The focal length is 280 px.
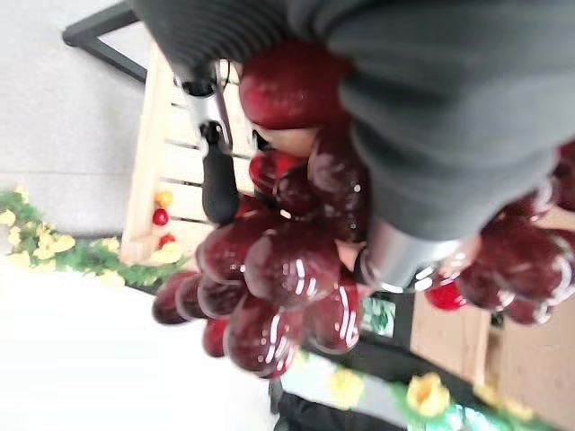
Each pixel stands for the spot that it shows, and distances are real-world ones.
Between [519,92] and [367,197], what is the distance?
37mm

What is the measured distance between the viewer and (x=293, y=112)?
0.070 metres

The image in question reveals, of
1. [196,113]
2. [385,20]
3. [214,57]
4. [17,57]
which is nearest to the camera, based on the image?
[385,20]

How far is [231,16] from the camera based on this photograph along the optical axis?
62 mm

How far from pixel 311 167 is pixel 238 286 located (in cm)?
4.5

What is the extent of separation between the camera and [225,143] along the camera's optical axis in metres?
0.106

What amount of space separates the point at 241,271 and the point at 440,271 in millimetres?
57

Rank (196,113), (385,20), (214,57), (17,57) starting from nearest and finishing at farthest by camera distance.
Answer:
(385,20)
(214,57)
(196,113)
(17,57)

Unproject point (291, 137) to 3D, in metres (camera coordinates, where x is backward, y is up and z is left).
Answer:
(-0.080, 0.027, 0.001)

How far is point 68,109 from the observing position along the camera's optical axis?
69.2 centimetres

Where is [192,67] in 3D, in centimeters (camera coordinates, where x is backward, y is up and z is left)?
(-8.0, 4.6, 2.9)

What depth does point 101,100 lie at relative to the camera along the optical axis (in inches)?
29.45

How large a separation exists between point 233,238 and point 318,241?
0.095ft

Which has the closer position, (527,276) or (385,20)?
(385,20)

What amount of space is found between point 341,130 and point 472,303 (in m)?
0.076

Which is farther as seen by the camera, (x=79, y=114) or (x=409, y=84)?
(x=79, y=114)

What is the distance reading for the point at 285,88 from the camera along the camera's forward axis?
6.7 cm

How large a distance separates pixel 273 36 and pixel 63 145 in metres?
0.854

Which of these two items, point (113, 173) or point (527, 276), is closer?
point (527, 276)

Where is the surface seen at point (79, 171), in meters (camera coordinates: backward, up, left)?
(-0.718, 0.152, 0.545)

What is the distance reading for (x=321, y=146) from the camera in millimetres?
71

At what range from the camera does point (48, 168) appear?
2.200 feet

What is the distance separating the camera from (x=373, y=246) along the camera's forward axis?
74mm
